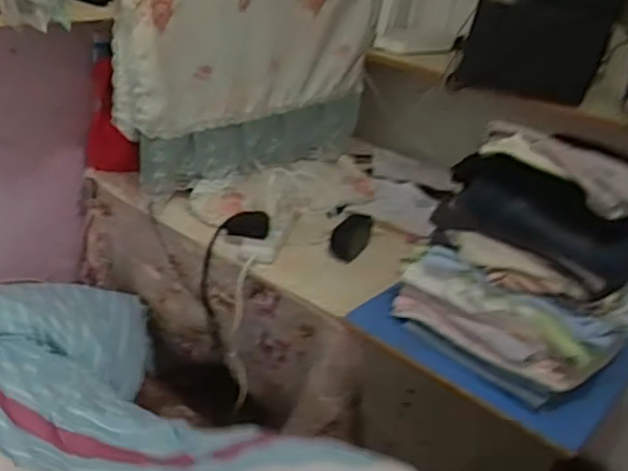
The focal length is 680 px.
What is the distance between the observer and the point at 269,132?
1600mm

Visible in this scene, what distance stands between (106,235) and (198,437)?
0.791m

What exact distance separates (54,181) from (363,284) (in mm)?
798

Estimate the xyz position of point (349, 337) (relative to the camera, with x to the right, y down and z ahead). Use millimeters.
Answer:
(63, 187, 1255)

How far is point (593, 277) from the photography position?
1053mm

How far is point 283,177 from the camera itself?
1.422 meters

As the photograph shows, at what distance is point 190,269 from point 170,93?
1.263 feet

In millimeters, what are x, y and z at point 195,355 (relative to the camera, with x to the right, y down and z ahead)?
(-314, 320, 1764)

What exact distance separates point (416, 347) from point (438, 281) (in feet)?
0.432

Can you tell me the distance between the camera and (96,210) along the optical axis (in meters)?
1.639

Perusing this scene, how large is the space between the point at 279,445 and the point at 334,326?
0.536 metres

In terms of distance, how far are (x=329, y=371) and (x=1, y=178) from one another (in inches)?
34.41

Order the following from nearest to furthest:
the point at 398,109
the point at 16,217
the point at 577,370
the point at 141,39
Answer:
1. the point at 577,370
2. the point at 141,39
3. the point at 16,217
4. the point at 398,109

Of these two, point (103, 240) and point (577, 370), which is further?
point (103, 240)

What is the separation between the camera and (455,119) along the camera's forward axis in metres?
1.672

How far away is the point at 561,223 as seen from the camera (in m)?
1.073

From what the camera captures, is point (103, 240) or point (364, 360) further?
point (103, 240)

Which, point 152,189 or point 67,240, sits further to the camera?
point 67,240

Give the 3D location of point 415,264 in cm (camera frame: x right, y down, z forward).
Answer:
(16.8, 5.1, 119.3)

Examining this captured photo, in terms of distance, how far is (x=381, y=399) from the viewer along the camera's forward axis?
1.285m

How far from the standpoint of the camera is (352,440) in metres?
1.349

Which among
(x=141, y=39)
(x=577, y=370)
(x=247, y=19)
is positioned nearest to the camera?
(x=577, y=370)

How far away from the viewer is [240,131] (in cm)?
151.6
